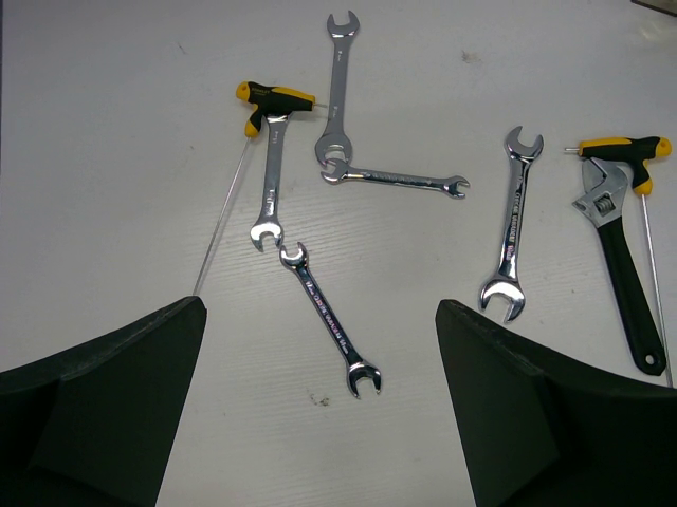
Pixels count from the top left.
Q1. Horizontally speaking, is the small silver wrench near (x=267, y=226) between the black-handled adjustable wrench near (x=605, y=180) and the right edge of the image?
A1. no

Q2. Which side of the small silver wrench near (x=267, y=226), left or right, should a spoon go if it must sit between the small silver wrench near (x=267, y=226) and the black-handled adjustable wrench near (x=605, y=180) in the picture?
A2. right

